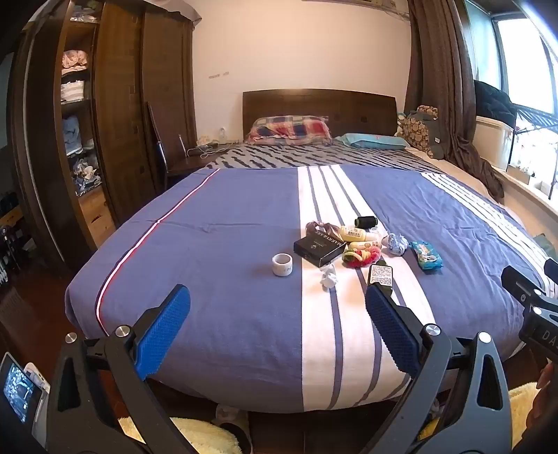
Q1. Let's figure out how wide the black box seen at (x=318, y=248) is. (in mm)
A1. ~74 millimetres.

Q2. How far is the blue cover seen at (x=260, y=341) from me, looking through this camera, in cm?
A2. ~25.1 centimetres.

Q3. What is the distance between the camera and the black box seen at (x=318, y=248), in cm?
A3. ~38.8 centimetres.

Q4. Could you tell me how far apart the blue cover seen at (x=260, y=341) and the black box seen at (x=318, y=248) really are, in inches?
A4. ~7.9 inches.

